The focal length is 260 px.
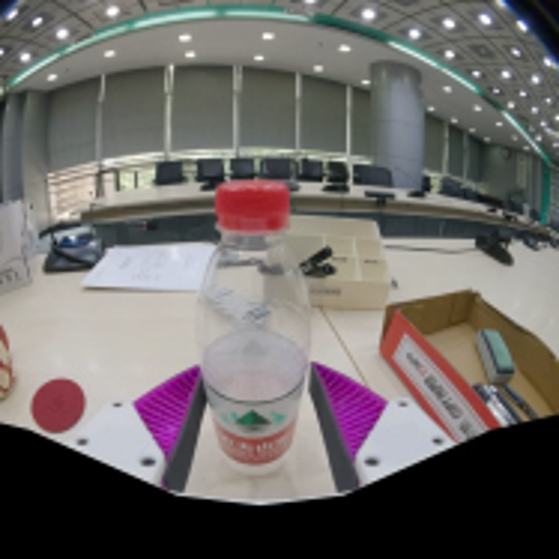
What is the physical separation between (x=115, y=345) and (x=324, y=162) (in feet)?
18.13

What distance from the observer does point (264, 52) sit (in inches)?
123.50

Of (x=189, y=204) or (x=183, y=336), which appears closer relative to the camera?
(x=183, y=336)

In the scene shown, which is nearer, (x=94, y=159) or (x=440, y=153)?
(x=94, y=159)

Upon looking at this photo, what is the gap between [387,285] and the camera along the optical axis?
0.41 meters

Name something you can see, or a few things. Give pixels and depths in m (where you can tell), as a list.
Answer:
- light wooden table [136, 324]: 0.363 m
- red-and-white carton [428, 375]: 0.239 m
- clear plastic water bottle [255, 339]
- open cardboard box [455, 330]: 0.371 m
- tan box [345, 258]: 0.455 m
- red cap [255, 207]

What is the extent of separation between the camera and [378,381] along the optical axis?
0.947ft

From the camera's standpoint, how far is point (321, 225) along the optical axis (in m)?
0.52

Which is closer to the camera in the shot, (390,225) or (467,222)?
(390,225)

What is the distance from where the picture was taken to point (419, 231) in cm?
203.4

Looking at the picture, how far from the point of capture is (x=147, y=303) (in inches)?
16.54

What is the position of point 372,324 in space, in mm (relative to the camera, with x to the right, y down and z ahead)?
(149, 72, 397)

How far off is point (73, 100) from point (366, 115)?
6.49 meters

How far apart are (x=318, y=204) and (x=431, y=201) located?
1.22 m

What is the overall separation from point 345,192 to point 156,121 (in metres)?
3.99

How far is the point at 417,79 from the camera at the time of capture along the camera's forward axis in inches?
114.19

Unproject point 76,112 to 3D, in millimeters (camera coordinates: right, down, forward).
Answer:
(-3718, -3082, 2865)

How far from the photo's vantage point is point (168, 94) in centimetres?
356.2
